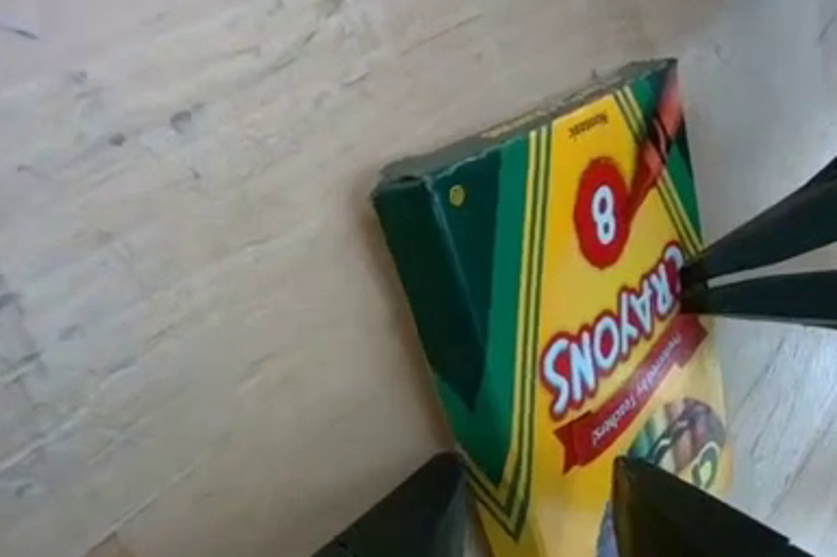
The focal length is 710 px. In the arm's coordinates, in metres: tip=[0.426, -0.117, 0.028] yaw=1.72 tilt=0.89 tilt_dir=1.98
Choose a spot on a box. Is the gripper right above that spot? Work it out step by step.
Box: pixel (516, 305)
Spot straight below the gripper: (540, 482)
Gap right in the picture ≈ -0.005 m
Gap up in the picture ≈ 0.028 m
Picture right, in the arm's axes = (cos(yaw), sin(yaw)) = (cos(1.72), sin(1.72)) = (-0.149, 0.989)
Picture up, in the arm's axes = (-sin(yaw), cos(yaw)) = (-0.989, -0.149)
Move = gap right × picture right + gap up × picture up = -0.005 × (-0.149, 0.989) + 0.028 × (-0.989, -0.149) = (-0.027, -0.009) m
New position = tip + move = (0.426, -0.117) + (-0.027, -0.009) = (0.399, -0.126) m
Distance to move = √((-0.027)² + (-0.009)²) = 0.028 m
Lined up (within 0.02 m)? 0.028 ≥ 0.02, so no
